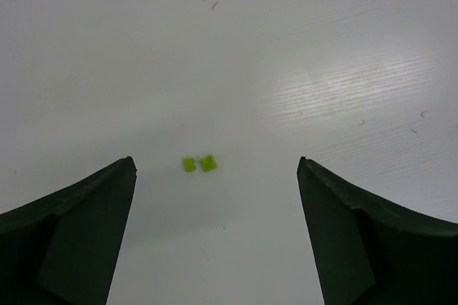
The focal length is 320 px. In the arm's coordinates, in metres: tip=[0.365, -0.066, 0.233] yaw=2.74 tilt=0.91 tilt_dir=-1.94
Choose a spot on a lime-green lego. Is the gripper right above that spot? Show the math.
Lime-green lego: pixel (209, 165)
Going straight down, the gripper lands at: (232, 149)
Error right in the image ≈ -0.027 m
Error up in the image ≈ -0.018 m
Image right, in the arm's axes = (cos(yaw), sin(yaw)) = (cos(2.74), sin(2.74)) = (-0.920, 0.391)
Image up, in the arm's axes = (-sin(yaw), cos(yaw)) = (-0.391, -0.920)
Move = error right × image right + error up × image up = -0.027 × (-0.920, 0.391) + (-0.018) × (-0.391, -0.920) = (0.032, 0.006) m
Goal = tip + move = (0.365, -0.066) + (0.032, 0.006) = (0.397, -0.060) m
Length of the move = √(0.032² + 0.006²) = 0.033 m
Lined up (within 0.02 m)? 0.033 ≥ 0.02, so no
